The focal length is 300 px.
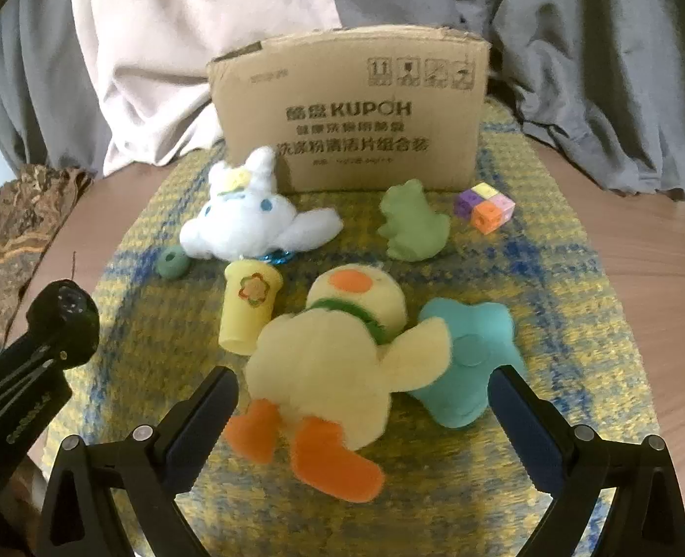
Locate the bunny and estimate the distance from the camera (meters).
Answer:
[250, 218], 0.213 meters

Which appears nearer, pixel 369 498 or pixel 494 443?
pixel 369 498

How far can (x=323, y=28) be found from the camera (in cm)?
36.7

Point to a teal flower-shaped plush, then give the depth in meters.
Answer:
[471, 361], 0.149 meters

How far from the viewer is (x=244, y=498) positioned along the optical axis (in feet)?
0.44

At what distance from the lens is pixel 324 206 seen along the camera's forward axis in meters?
0.28

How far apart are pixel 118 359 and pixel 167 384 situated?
2.73 inches

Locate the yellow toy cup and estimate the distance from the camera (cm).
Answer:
(250, 304), 18.6 cm

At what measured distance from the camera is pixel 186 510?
0.422ft

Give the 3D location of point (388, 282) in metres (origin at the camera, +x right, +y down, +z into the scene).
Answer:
(0.026, 0.002, 0.169)

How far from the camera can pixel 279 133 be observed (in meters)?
0.24

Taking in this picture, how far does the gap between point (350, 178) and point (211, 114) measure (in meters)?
0.31

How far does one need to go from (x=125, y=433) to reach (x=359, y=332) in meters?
0.20

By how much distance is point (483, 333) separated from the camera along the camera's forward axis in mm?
159

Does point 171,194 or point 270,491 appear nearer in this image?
point 270,491

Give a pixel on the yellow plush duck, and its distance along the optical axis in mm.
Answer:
(328, 356), 124 mm

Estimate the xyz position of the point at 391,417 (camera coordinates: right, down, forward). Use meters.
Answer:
(0.027, 0.079, 0.158)

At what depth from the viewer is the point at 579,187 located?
282 mm

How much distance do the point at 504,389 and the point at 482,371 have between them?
6.5 cm

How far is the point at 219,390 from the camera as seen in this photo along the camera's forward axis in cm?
9.1
